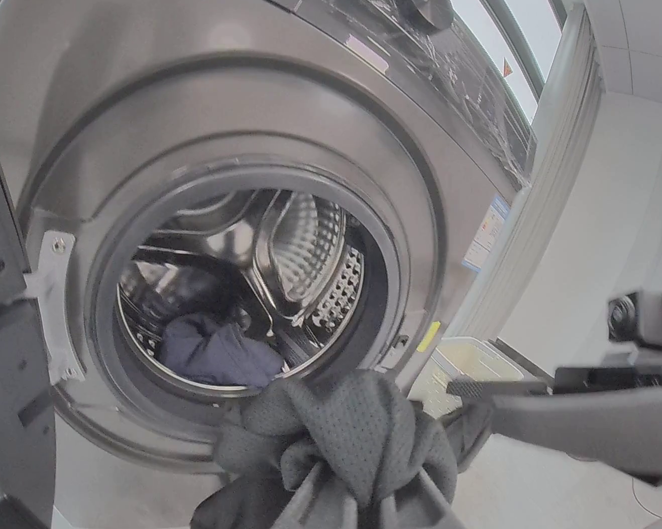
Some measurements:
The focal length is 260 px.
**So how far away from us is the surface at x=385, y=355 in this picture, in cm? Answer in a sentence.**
From where the picture was taken, the surface at x=385, y=355 is about 34.7 cm away.

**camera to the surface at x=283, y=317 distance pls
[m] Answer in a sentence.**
The distance from the camera to the surface at x=283, y=317 is 0.596 m.

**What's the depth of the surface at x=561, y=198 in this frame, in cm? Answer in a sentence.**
The surface at x=561, y=198 is at a depth of 165.2 cm.

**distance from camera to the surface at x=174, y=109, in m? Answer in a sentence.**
The camera is separated from the surface at x=174, y=109 by 0.143 m.

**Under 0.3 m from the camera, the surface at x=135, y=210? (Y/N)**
Y

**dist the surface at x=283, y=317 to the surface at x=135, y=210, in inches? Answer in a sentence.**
The real-world distance between the surface at x=283, y=317 and the surface at x=135, y=210 is approximately 18.6 in.

